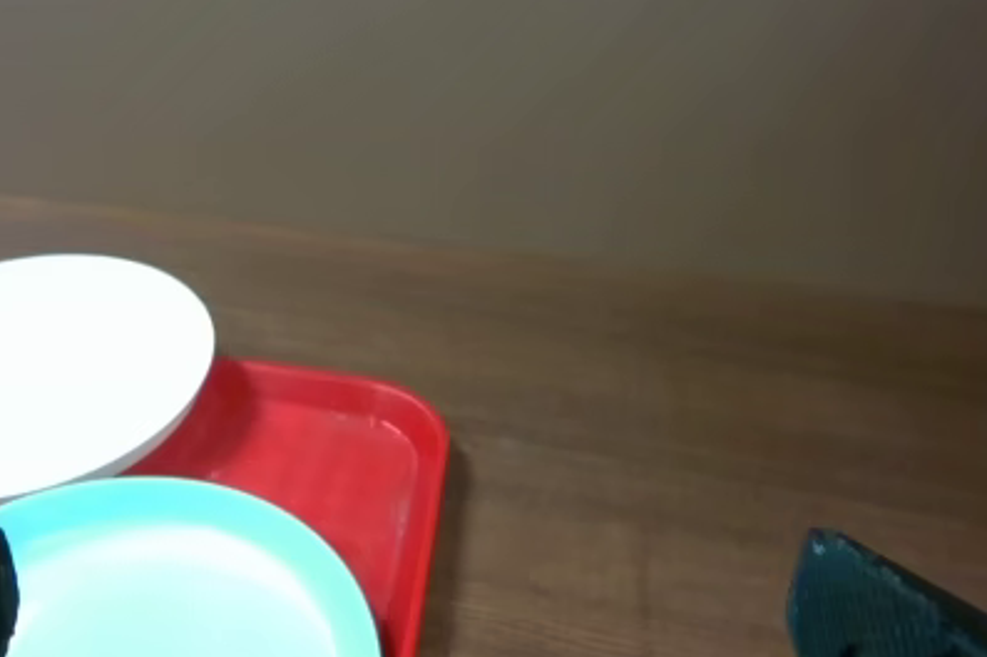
Q: How far must the end effector move forward until its tips are level with the tray near x=349, y=444 (millimetres)? No need to be exact.
A: I'd say 261 millimeters.
Q: is the gripper right of the turquoise plate near x=187, y=596
Answer yes or no.
A: Yes
Q: Hey, is the white plate near x=13, y=377 within 200 millimeters of your fingertips right now? Answer yes or no.
A: No
Q: How should I move, left or right, to get my gripper in line with the tray near x=349, y=444?
A: Hmm, left.
Q: Vertically, in the tool's frame, how far is it from the tool tip's line to the turquoise plate near x=187, y=596 (millimetres)? No need to be exact.
A: 175 millimeters down in the tool frame.
